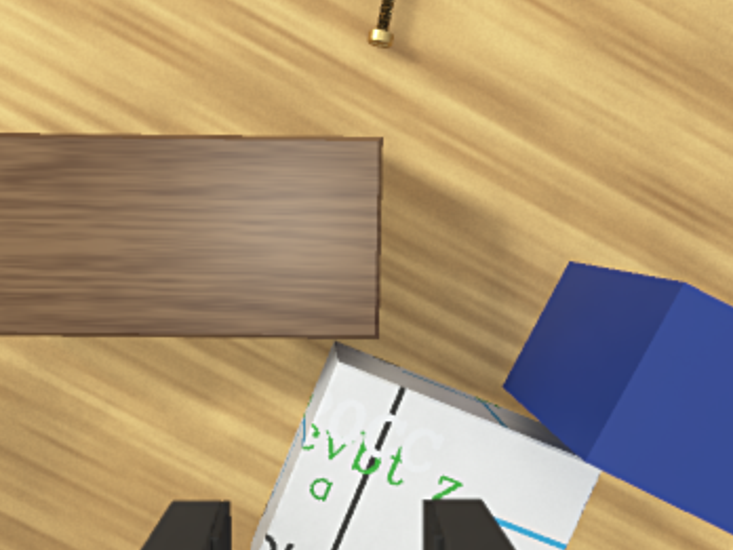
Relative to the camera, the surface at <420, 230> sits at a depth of 224 mm.
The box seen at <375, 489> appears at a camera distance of 195 mm.
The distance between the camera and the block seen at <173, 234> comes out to 187 mm.
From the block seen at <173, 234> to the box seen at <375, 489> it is 89 mm.
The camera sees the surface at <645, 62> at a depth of 225 mm.
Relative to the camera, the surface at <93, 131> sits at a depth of 214 mm.
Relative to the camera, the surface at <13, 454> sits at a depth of 220 mm.
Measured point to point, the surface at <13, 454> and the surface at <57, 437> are 15 mm apart.
